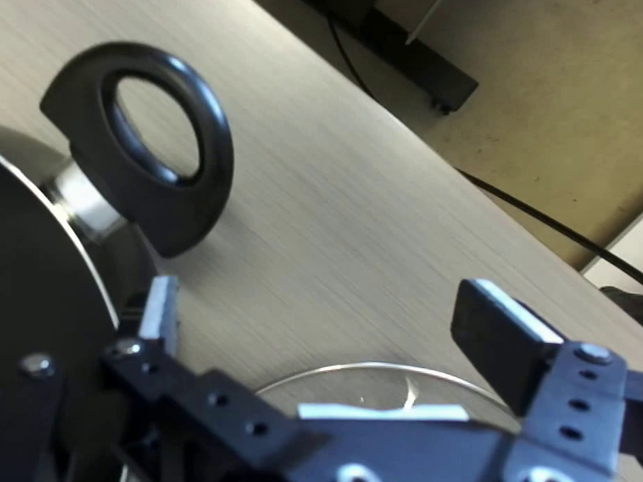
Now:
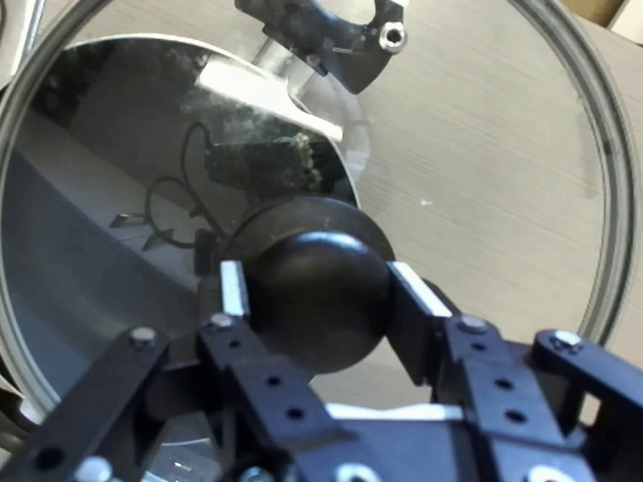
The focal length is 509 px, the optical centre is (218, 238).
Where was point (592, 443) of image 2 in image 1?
on the gripper
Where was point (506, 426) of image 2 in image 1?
on the gripper
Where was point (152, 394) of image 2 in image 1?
on the gripper
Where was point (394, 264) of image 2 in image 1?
moved
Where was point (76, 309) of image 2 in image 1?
out of view
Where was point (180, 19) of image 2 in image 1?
hidden
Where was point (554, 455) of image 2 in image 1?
on the gripper
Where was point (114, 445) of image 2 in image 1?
on the gripper
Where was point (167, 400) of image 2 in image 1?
on the gripper
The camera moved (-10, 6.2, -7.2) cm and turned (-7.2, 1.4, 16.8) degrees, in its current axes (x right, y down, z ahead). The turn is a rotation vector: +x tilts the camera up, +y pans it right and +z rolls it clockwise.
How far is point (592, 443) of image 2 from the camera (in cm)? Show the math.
Match in image 1: it moves with the camera, so can't triangulate
Depth ≈ 11.7 cm
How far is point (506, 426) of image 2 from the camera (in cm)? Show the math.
Match in image 1: it moves with the camera, so can't triangulate
Depth ≈ 8.5 cm
